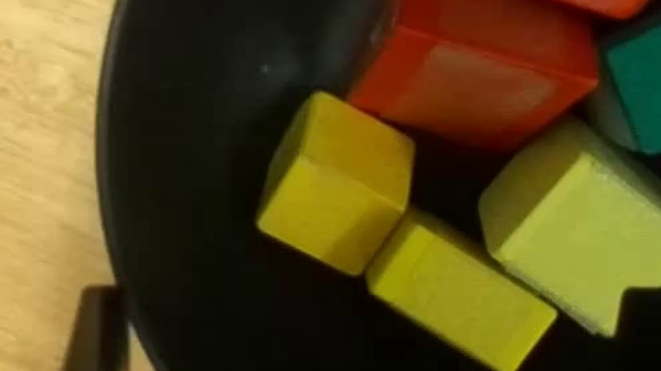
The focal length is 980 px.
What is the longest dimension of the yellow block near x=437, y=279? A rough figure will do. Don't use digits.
Thirty-six millimetres.
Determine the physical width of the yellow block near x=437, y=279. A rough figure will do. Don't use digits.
Eighteen millimetres.
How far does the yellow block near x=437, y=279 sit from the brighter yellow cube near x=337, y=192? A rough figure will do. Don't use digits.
Twenty-six millimetres.
